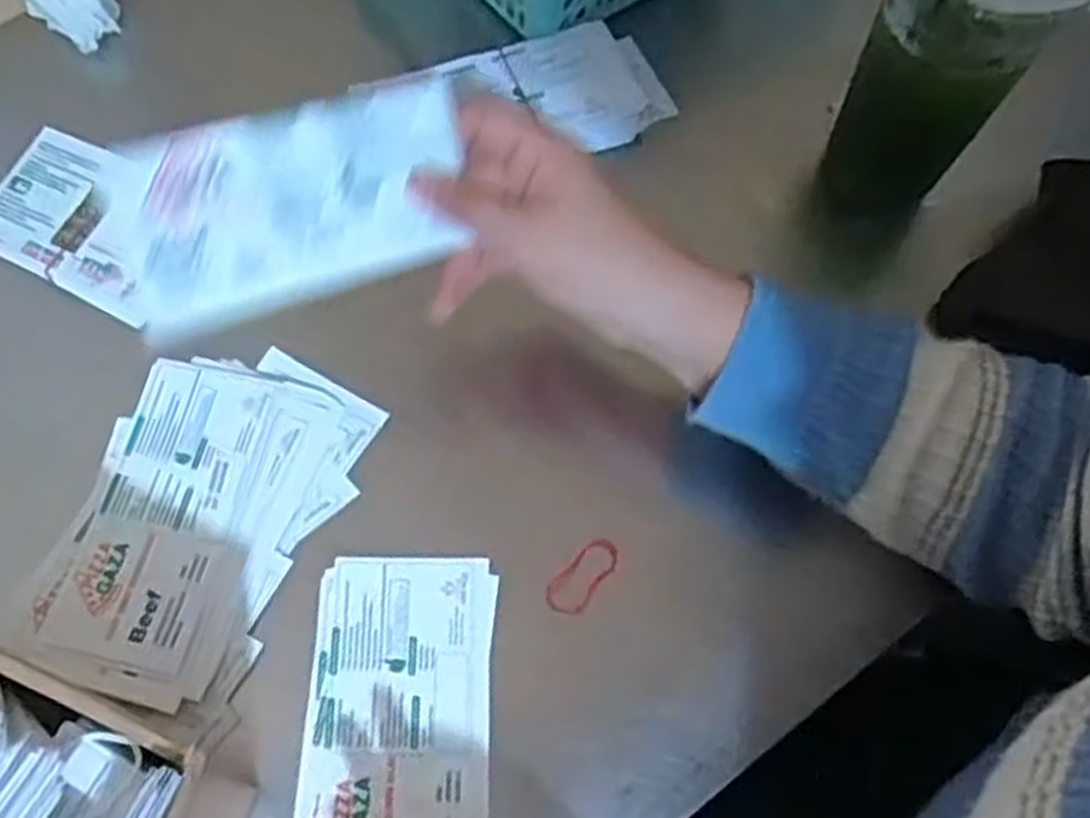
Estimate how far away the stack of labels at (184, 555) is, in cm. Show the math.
Edge pixels: (290, 357), (97, 692)
Physical span: about 18.2 cm
Span in the image = sqrt((290 - 97)^2 + (692 - 357)^2) = 387 px
Focal length: about 950 px
Depth = focal length * physical span / span in the image = 950 * 18.2 / 387 = 44.7 cm
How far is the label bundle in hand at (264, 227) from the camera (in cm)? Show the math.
Edge pixels: (116, 244), (462, 157)
Physical span: about 15.1 cm
Span in the image = sqrt((462 - 116)^2 + (244 - 157)^2) = 357 px
Depth = focal length * physical span / span in the image = 950 * 15.1 / 357 = 40.2 cm
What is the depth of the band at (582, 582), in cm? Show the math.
Edge pixels: (609, 540), (554, 612)
Physical span: about 4.2 cm
Span in the image = sqrt((609 - 554)^2 + (612 - 540)^2) = 91 px
Depth = focal length * physical span / span in the image = 950 * 4.2 / 91 = 43.8 cm
